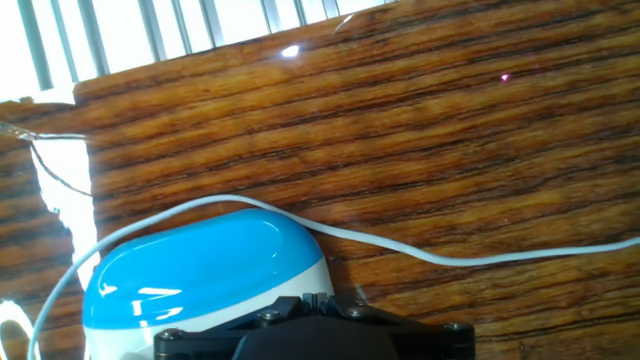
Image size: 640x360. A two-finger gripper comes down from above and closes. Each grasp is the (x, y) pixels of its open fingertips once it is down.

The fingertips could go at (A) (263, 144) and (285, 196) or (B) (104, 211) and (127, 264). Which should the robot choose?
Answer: B

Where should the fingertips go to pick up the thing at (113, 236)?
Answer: [[130, 206], [151, 244]]

